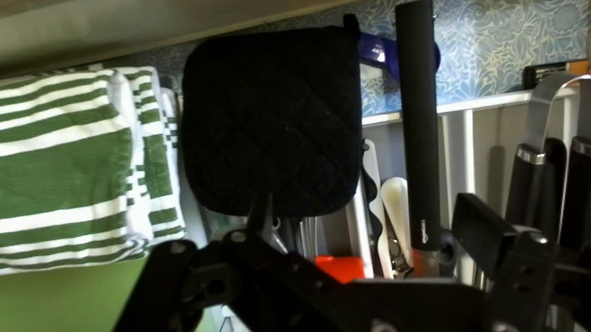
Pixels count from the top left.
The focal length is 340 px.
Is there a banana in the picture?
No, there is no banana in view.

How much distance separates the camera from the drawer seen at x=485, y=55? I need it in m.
Approx. 0.319 m.

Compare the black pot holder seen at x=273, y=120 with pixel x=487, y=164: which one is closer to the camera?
The black pot holder seen at x=273, y=120.

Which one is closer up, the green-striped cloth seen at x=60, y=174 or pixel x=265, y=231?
Pixel x=265, y=231.

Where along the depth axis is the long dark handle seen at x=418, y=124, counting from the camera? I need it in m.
Approx. 0.285 m.

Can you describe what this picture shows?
It is a view into an open kitchen drawer, with a green and white striped cloth on the left and a black quilted pad beside it. To the right is a light divided tray holding utensils, including several with black handles. Dark gripper parts stick into the view from the bottom.

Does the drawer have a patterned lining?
Yes, a blue and white patterned lining is visible in it.

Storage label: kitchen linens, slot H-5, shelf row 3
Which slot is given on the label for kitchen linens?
Slot H-5

